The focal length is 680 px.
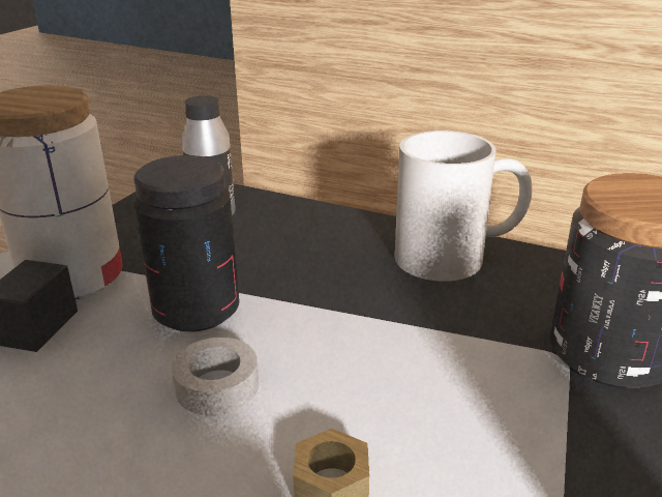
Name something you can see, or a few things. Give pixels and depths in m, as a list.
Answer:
- jar (56, 185): 0.468 m
- block (34, 303): 0.454 m

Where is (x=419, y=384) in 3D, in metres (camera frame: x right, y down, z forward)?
(0.056, 0.087, 0.433)

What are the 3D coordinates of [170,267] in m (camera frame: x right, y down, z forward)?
(-0.106, 0.013, 0.451)

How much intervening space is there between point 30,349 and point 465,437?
29.3cm

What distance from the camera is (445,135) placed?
1.823 feet

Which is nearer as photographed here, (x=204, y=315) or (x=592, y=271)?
(x=592, y=271)

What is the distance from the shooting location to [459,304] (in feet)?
1.684

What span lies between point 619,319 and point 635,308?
12 millimetres

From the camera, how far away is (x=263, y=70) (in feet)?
2.685

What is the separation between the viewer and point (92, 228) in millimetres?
499

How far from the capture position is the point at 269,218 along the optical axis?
2.096ft

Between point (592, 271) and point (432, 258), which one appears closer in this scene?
point (592, 271)

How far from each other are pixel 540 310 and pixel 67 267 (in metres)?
0.346

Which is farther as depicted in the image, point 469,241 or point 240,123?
point 240,123

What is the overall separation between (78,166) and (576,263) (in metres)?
0.337

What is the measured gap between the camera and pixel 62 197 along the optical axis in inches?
18.66

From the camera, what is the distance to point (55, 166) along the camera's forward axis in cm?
46.2

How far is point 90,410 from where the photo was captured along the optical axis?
41.4cm
